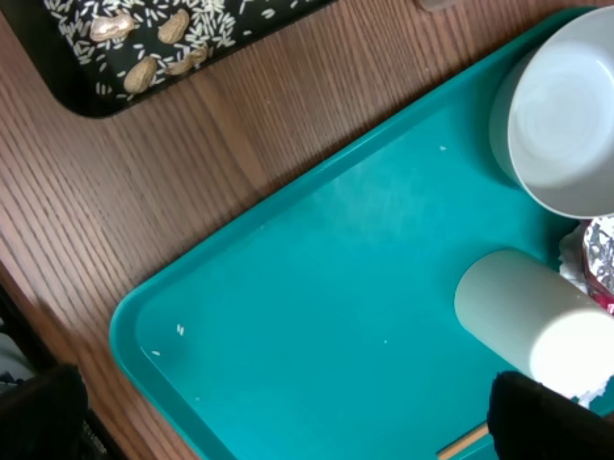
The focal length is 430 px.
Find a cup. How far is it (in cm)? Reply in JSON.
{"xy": [537, 326], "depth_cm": 24.5}
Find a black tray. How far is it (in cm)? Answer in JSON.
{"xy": [99, 91], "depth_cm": 26.8}
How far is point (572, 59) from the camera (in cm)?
27.7
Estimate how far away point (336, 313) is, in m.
0.322
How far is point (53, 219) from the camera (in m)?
0.292
